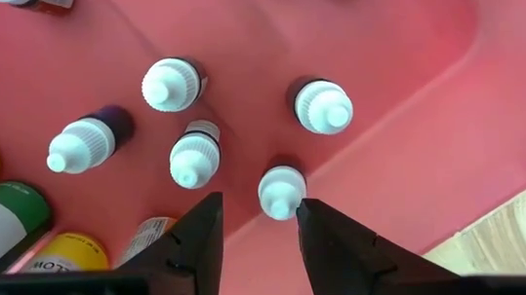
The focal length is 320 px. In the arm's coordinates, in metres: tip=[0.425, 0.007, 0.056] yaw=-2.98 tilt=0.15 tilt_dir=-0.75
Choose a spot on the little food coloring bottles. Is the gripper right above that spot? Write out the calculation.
Little food coloring bottles: at (196, 157)
Where the gripper would land: (265, 206)
Gap right in the picture ~ -0.022 m
Gap up in the picture ~ 0.019 m
Picture right, in the arm's axes = (cos(yaw), sin(yaw)) = (cos(-2.98), sin(-2.98)) = (-0.987, -0.161)
Picture up, in the arm's axes = (-sin(yaw), cos(yaw)) = (0.161, -0.987)
Move = gap right * picture right + gap up * picture up = -0.022 * (-0.987, -0.161) + 0.019 * (0.161, -0.987) = (0.025, -0.015) m
New position = tip + move = (0.425, 0.007) + (0.025, -0.015) = (0.450, -0.008) m
Length of the move = sqrt(0.025**2 + (-0.015)**2) = 0.029 m
Lined up (within 0.02 m)? 0.029 >= 0.02, so no
